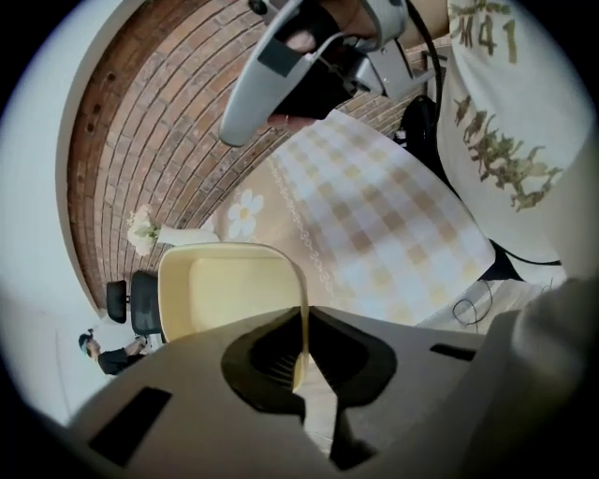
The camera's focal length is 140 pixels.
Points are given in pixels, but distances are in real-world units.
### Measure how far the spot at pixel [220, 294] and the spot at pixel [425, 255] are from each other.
30.2cm

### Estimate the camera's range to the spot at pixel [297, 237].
32.0cm

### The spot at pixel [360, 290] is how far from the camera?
23.1cm

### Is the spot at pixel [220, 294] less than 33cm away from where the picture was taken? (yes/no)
Yes

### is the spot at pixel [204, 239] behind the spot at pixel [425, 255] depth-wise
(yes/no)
Yes

